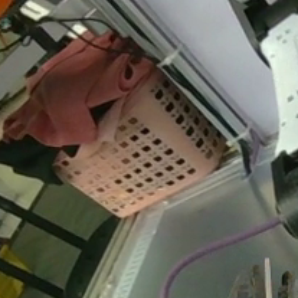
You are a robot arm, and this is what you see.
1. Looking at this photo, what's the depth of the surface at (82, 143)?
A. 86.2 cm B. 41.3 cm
A.
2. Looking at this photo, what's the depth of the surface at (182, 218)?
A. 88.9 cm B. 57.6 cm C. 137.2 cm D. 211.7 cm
A.
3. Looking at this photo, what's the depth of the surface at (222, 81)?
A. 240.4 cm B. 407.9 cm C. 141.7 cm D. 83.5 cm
D.
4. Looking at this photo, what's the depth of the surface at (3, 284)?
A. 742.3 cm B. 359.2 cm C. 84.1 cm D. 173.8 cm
B.
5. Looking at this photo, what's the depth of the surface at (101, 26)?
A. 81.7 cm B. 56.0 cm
A.
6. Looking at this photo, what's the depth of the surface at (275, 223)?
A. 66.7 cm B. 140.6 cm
A.
